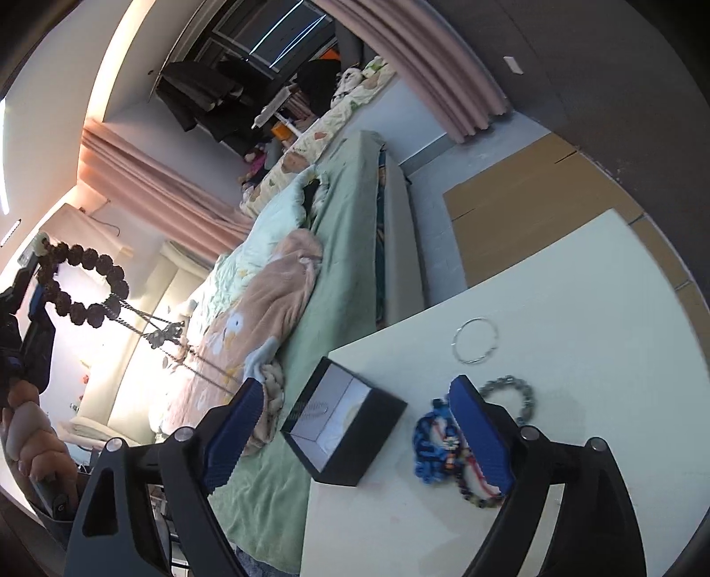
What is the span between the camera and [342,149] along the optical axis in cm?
129.1

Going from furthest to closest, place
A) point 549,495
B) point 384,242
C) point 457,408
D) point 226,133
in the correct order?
point 226,133
point 384,242
point 549,495
point 457,408

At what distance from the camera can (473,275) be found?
0.874 metres

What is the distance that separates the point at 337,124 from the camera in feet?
4.559

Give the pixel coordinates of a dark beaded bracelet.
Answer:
(510, 395)

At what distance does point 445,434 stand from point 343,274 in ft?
1.393

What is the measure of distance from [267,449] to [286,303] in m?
0.326

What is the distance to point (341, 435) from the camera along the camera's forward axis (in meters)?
0.317

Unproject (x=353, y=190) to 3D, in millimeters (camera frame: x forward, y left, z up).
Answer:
(838, 5, 373)

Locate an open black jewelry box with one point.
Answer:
[344, 428]

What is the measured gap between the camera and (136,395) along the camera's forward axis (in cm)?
150.0

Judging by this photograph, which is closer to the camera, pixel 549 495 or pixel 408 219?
pixel 549 495

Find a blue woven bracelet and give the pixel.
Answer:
[428, 448]

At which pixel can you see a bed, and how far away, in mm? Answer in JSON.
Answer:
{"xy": [284, 311], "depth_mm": 597}

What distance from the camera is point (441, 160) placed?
56.23 inches

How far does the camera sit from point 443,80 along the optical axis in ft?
3.260

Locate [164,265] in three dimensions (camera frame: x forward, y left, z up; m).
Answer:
(2.115, 1.797, 0.373)

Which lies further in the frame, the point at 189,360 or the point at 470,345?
the point at 189,360

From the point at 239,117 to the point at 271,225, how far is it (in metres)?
1.697

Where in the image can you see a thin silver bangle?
[474,339]

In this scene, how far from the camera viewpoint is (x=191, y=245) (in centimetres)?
208.9

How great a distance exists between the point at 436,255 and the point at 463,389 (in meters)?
1.031
